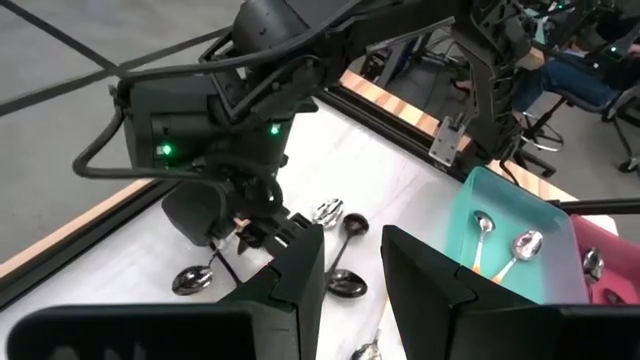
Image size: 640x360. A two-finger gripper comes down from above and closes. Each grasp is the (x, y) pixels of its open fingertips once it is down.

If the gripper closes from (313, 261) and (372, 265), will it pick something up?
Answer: No

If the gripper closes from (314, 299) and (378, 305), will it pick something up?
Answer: No

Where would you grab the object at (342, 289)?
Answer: [[327, 301], [355, 271]]

